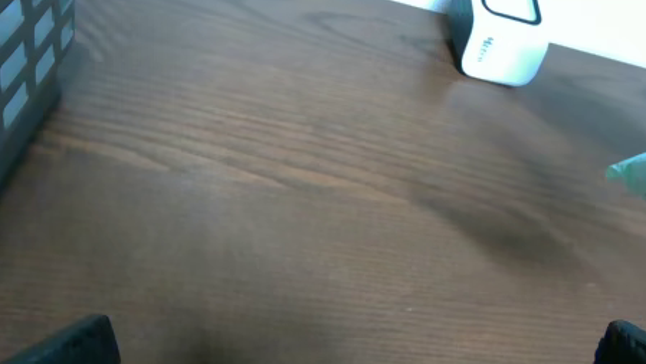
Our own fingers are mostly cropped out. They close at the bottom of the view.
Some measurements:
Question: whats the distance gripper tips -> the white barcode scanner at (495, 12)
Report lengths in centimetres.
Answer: 43.9cm

